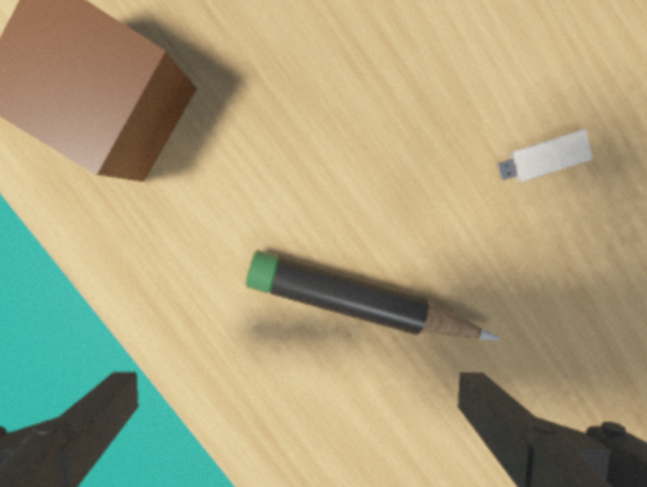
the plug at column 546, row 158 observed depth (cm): 19
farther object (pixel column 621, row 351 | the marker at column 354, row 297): pixel column 621, row 351
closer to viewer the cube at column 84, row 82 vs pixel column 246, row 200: cube at column 84, row 82
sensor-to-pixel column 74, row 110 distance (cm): 14
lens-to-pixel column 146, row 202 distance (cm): 19
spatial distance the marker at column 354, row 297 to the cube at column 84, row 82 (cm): 12
